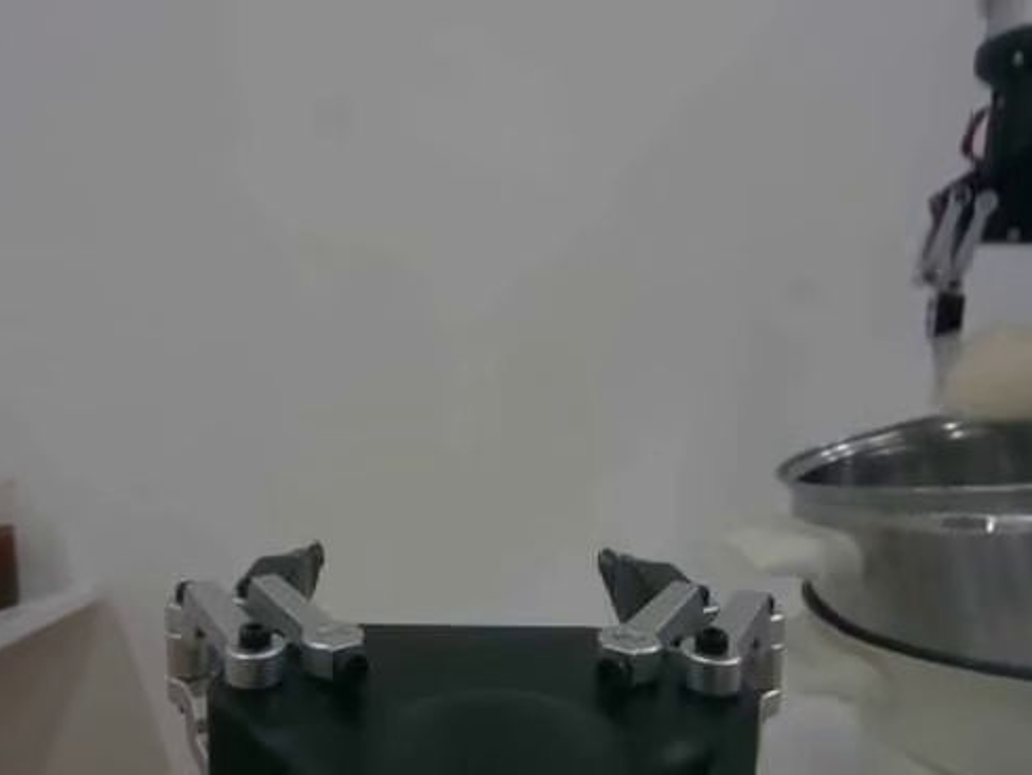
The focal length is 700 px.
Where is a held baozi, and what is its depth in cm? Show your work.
Pixel: (1016, 367)
Edge pixels: (1012, 330), (1018, 418)
Size in the image = sqrt((1018 - 1012)^2 + (418 - 330)^2) = 88 px
Actual size: about 5.0 cm
Depth = focal length * actual size / size in the image = 700 * 5.0 / 88 = 39.8 cm
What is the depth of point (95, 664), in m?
0.74
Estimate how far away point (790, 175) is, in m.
0.67
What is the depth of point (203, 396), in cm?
71.3
